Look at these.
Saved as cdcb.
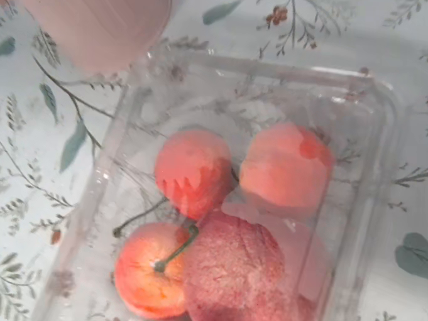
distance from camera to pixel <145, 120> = 29 cm
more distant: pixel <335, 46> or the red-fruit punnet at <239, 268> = Pixel <335, 46>
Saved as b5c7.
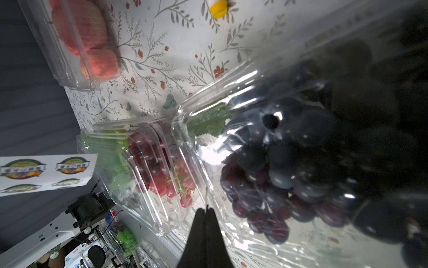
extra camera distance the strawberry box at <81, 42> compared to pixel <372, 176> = 15 cm
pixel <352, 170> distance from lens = 6 cm
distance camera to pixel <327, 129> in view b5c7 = 6 cm
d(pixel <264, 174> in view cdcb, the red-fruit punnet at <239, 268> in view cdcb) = 5 cm
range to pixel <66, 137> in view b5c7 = 63 cm
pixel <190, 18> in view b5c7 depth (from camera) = 15 cm
